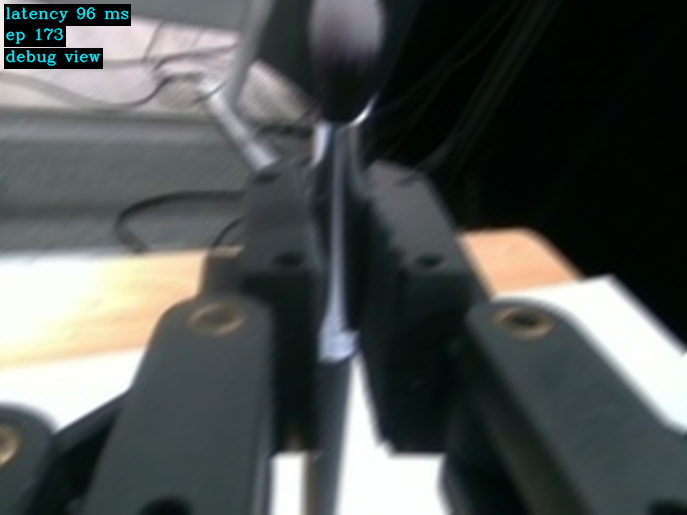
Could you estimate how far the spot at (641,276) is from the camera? The distance from the camera to the spot at (641,276) is 147 cm.
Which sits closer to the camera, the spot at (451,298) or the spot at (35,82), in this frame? Comparing the spot at (451,298) with the spot at (35,82), the nearer to the camera is the spot at (451,298).
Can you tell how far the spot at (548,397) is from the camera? The camera depth at the spot at (548,397) is 7 cm.
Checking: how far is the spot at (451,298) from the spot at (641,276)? The estimated distance from the spot at (641,276) to the spot at (451,298) is 151 cm.
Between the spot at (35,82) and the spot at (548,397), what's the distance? The distance of the spot at (35,82) from the spot at (548,397) is about 197 cm.
